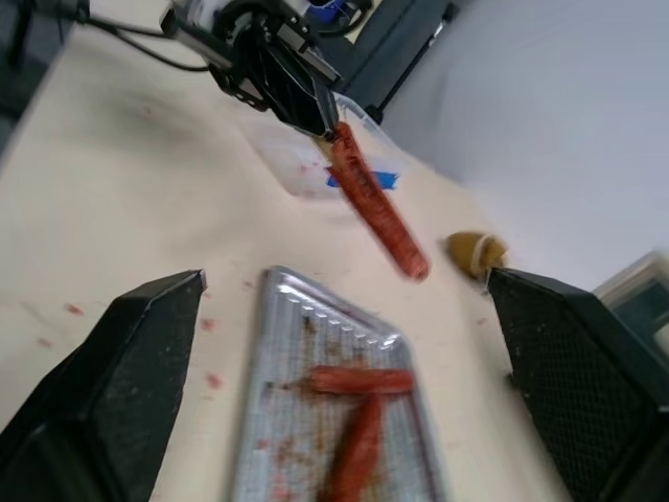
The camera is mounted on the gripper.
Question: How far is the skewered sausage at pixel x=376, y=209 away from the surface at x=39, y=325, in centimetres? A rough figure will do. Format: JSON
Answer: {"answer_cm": 17}

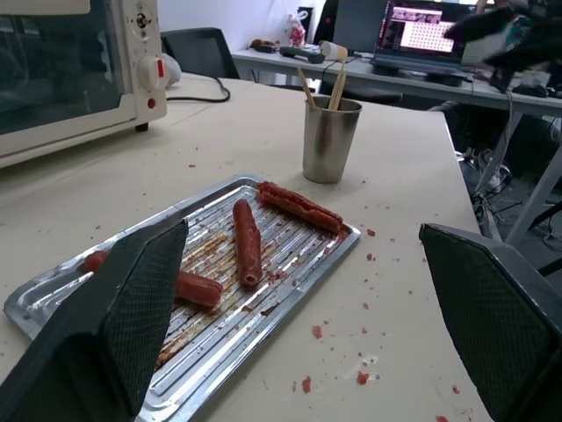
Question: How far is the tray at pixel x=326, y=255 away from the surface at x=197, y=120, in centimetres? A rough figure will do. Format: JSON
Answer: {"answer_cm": 37}

